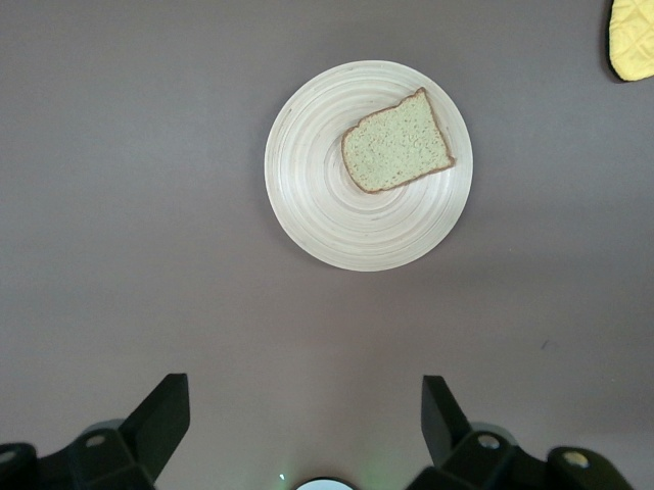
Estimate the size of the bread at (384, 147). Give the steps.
Physical size ≈ 13.9 cm
Edge pixels: (346, 164), (437, 126)
Apparent size = √((437 − 346)² + (164 − 126)²) = 99 px
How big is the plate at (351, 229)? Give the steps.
Physical size ≈ 30.3 cm
Edge pixels: (368, 60), (368, 271)
Apparent size = 271 − 60 = 211 px
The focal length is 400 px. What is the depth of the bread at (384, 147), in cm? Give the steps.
Distance from the camera = focal length × physical size / apparent size = 400 × 13.9 / 99 = 56.2 cm
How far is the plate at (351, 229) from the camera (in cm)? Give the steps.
Distance from the camera = focal length × physical size / apparent size = 400 × 30.3 / 211 = 57.4 cm
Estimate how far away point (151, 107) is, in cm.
60.0
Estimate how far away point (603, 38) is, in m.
0.57
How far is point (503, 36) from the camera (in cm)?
57.4
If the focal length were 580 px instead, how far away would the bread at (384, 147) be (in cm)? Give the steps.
Distance from the camera = focal length × physical size / apparent size = 580 × 13.9 / 99 = 81.4 cm
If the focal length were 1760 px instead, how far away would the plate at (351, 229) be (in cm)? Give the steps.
Distance from the camera = focal length × physical size / apparent size = 1760 × 30.3 / 211 = 252.7 cm
